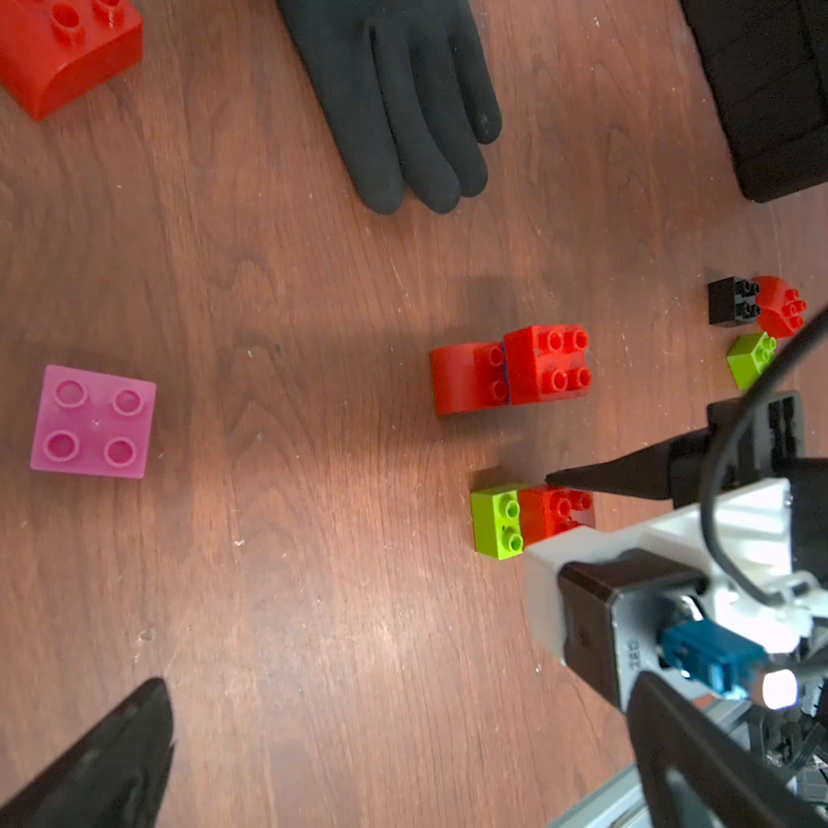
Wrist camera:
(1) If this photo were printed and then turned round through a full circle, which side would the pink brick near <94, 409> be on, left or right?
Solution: left
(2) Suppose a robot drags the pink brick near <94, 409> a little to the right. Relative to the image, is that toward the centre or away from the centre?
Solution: toward the centre
